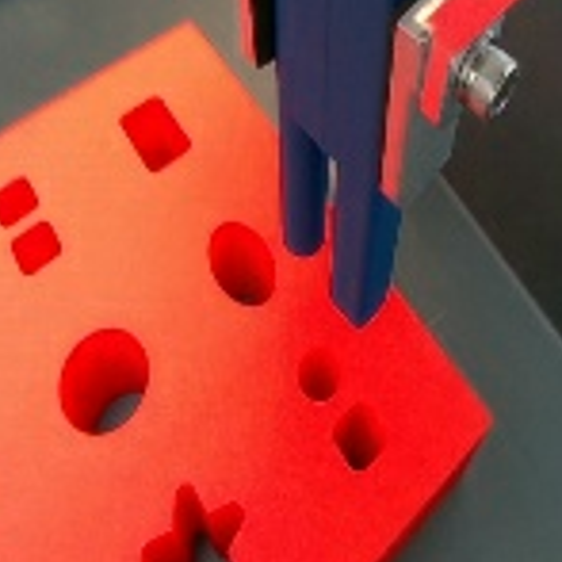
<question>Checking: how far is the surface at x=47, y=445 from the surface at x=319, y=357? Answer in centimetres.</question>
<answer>Straight line: 11.1 centimetres.</answer>
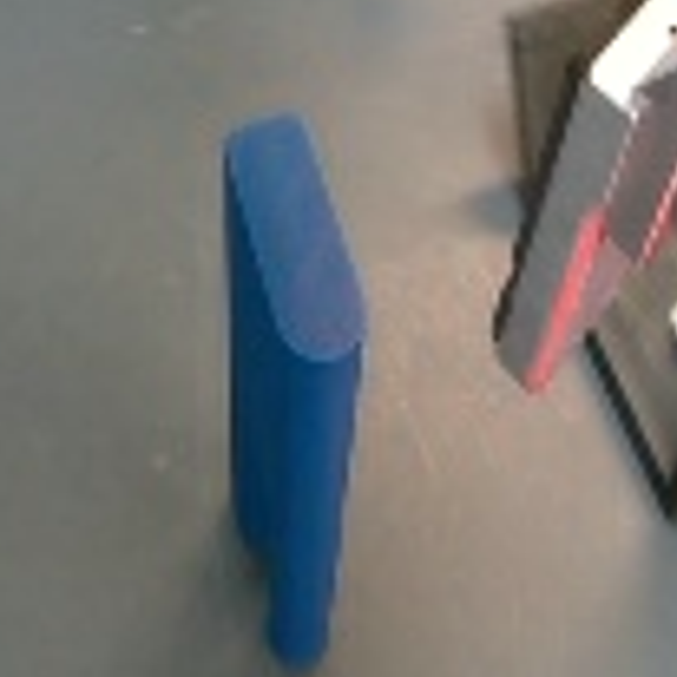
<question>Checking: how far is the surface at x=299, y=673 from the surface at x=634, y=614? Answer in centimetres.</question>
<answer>Straight line: 8.2 centimetres.</answer>
